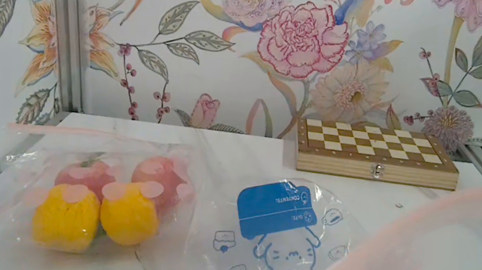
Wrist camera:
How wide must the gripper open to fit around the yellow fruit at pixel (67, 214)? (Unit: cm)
6.3 centimetres
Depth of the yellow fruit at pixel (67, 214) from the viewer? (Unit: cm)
41.9 centimetres
